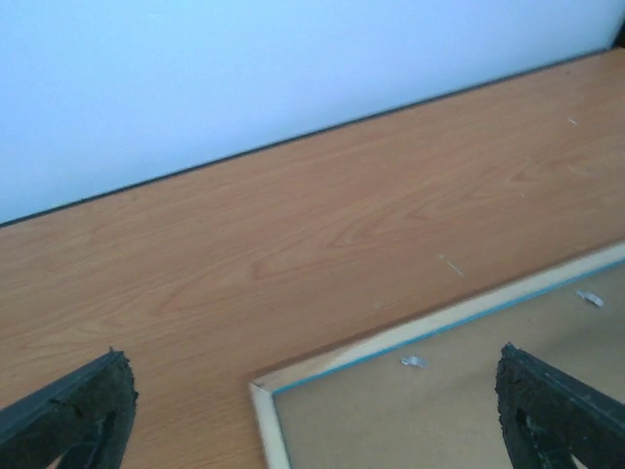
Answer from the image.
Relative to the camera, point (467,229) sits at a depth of 42.1 centimetres.
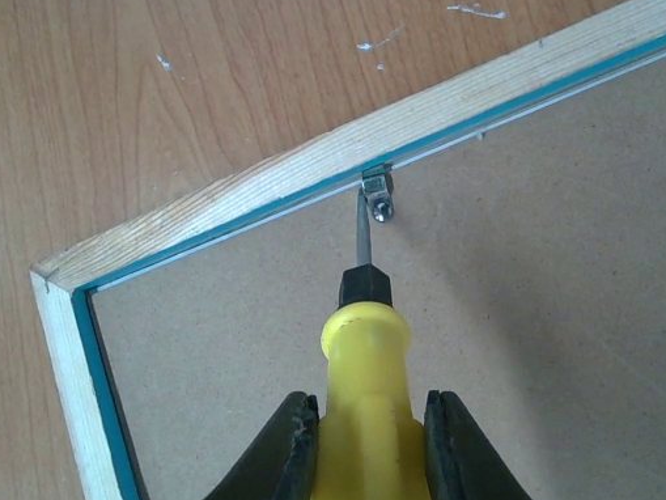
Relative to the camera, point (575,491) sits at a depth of 14.8 centimetres.
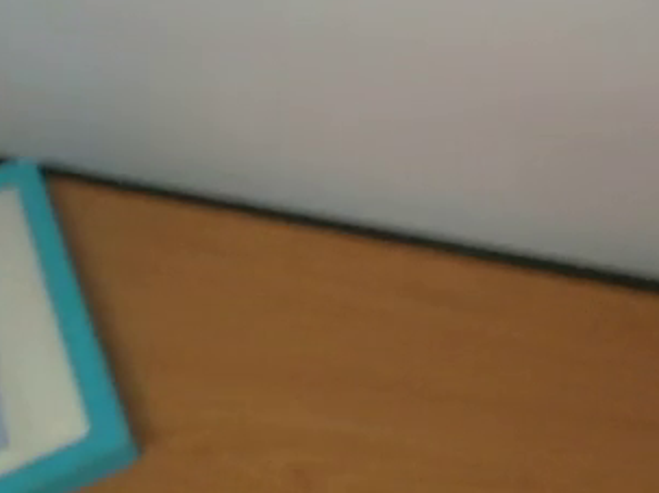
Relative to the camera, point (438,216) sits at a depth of 64.2 centimetres.
